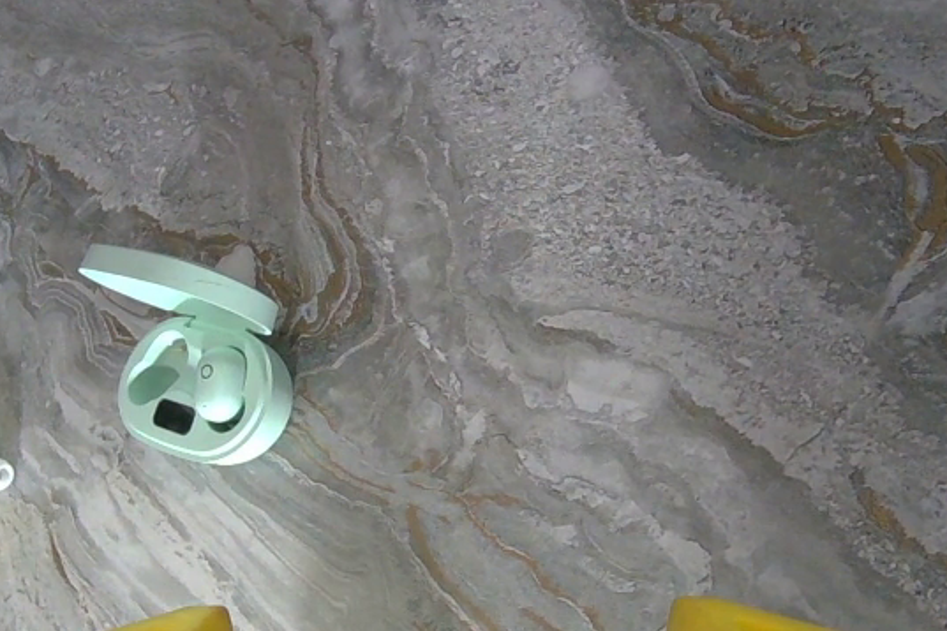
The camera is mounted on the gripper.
In reality, the earbud seen at (219, 395) is 1.3 cm wide.
The estimate for the length of the earbud seen at (219, 395) is 2.1 cm.
